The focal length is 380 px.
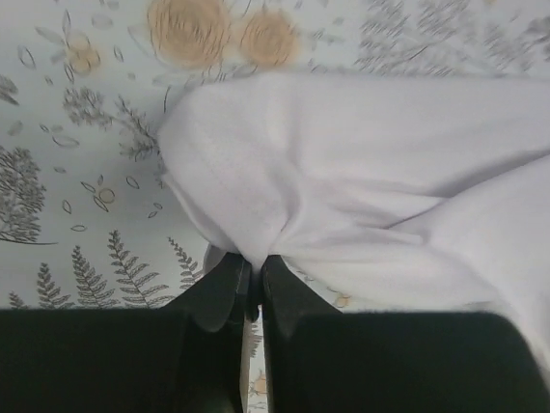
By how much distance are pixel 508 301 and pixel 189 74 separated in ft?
0.920

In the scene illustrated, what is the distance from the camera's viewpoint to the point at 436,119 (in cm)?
24.3

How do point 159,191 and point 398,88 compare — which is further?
point 398,88

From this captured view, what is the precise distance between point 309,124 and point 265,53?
1.74 inches

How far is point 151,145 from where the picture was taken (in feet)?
0.614

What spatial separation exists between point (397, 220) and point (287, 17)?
0.134 metres

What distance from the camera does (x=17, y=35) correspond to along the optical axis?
0.155 meters

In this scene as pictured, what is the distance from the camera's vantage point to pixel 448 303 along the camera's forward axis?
267 mm

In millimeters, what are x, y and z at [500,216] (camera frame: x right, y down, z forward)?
(156, 7, 267)

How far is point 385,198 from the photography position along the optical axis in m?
0.233

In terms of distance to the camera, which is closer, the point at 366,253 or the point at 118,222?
the point at 118,222

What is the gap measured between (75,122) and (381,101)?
16.7cm

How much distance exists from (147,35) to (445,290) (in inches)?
9.35

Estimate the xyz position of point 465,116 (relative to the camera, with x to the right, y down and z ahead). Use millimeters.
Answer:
(125, -59, 251)

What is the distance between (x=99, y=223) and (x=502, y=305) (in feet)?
0.939

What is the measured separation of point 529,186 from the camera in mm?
272

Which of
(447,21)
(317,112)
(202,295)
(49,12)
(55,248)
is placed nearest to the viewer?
(202,295)

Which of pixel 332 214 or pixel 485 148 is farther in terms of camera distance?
pixel 485 148

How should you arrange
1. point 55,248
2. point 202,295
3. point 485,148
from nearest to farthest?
point 202,295, point 55,248, point 485,148

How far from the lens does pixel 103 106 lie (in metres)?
0.175

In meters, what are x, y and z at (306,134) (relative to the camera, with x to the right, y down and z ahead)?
(0.017, -0.040, 0.209)

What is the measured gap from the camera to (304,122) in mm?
207

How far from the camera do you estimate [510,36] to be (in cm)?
25.1
